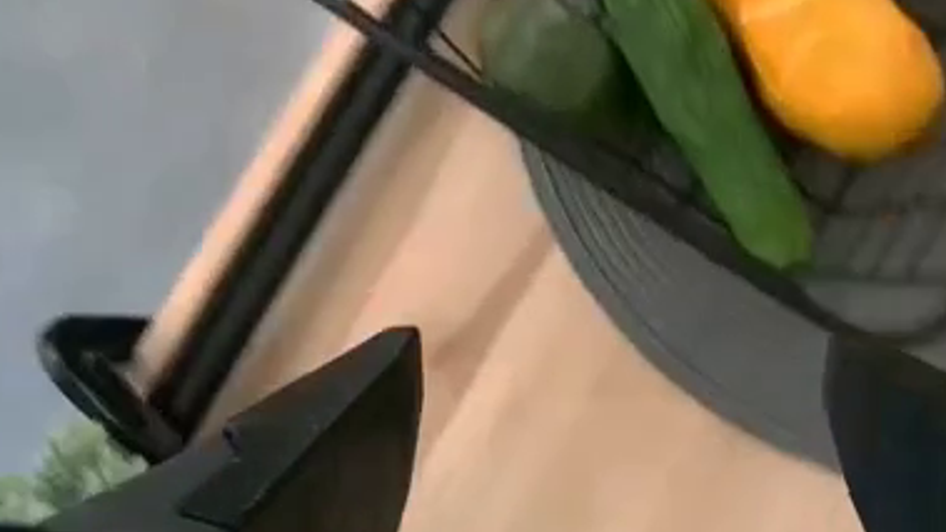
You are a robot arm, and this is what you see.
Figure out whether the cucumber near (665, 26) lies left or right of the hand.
Right.
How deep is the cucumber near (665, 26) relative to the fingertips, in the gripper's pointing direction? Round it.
20 cm.
